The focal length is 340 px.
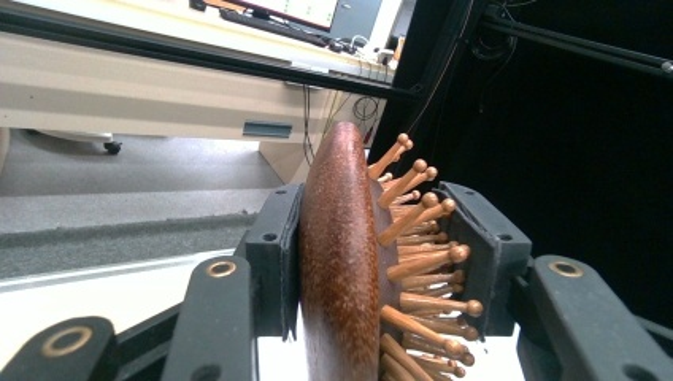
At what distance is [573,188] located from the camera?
1.099 metres

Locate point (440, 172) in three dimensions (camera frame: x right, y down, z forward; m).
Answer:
(0.459, -0.077, 1.507)

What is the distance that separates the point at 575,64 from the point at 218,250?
1350mm

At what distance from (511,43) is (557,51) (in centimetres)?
16.8

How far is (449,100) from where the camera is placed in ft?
4.438

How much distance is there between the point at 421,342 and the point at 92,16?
117.5cm

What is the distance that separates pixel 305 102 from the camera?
1.435 metres

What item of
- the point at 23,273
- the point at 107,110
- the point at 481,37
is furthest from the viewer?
the point at 481,37

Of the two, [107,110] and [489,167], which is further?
[489,167]

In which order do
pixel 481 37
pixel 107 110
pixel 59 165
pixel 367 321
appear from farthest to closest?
pixel 59 165 → pixel 481 37 → pixel 107 110 → pixel 367 321

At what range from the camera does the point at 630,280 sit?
3.237 ft

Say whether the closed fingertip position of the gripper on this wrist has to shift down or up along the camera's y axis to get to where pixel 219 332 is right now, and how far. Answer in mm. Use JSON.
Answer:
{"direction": "down", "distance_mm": 16}

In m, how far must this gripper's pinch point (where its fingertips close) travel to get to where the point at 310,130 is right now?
1.459

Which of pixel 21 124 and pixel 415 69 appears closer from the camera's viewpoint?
pixel 21 124

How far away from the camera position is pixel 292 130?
4.908ft

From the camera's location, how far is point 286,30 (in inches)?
55.25

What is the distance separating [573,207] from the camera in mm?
1103

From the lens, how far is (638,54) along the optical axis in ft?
2.912

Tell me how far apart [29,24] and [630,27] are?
1440 millimetres

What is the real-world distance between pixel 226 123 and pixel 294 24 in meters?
0.570

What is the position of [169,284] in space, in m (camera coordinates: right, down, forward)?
(-0.175, 0.100, 0.359)

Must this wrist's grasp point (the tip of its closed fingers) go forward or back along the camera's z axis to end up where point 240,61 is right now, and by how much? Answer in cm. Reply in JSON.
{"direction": "forward", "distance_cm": 78.8}

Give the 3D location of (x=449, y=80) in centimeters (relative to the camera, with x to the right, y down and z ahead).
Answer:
(43.1, -41.4, 129.3)

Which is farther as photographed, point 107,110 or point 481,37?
point 481,37

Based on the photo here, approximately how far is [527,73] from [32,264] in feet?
5.538

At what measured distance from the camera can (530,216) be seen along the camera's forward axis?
1221 mm

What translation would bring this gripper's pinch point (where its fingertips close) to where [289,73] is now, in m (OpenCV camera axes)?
(-0.144, -0.342, 0.878)
